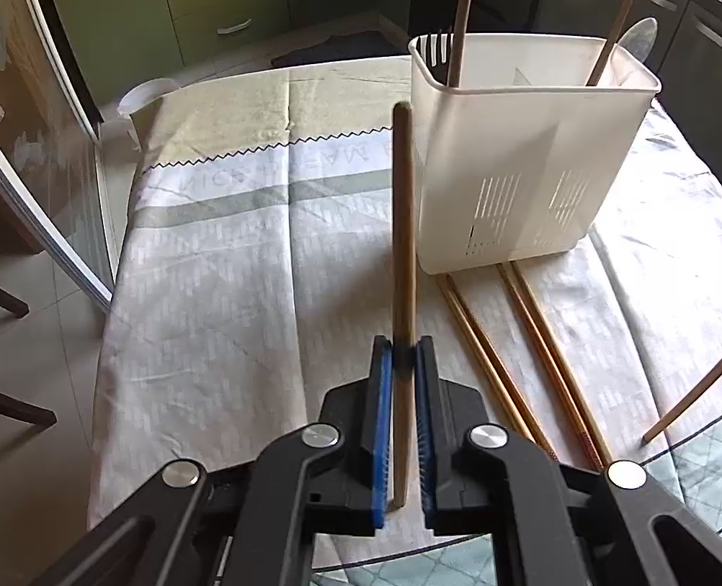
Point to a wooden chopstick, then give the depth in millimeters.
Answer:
[403, 232], 135 millimeters

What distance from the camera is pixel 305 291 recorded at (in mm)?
320

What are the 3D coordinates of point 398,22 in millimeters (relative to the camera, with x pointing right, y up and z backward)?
(137, 1122, -1599)

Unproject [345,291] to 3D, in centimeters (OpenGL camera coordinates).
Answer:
(-1.1, 0.1, -31.9)

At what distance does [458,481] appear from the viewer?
0.250 feet

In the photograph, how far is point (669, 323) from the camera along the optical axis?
29.2 cm

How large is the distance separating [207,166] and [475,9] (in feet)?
3.965

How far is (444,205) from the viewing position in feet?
0.829

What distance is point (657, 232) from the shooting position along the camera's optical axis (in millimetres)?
334

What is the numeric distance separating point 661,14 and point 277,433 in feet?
3.383

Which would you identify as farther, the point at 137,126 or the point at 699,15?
the point at 699,15

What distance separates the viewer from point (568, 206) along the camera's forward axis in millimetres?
272

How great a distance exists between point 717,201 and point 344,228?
38.9 cm

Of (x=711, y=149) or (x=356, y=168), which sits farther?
(x=711, y=149)

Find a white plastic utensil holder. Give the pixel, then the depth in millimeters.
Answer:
(527, 160), 227 millimeters

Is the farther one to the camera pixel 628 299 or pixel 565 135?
pixel 628 299

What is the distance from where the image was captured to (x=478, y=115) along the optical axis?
0.196 metres

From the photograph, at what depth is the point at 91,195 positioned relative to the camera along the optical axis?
1.161 meters

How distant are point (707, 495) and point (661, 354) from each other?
12.1 cm

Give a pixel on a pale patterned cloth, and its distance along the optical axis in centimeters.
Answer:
[232,275], 32.8 centimeters
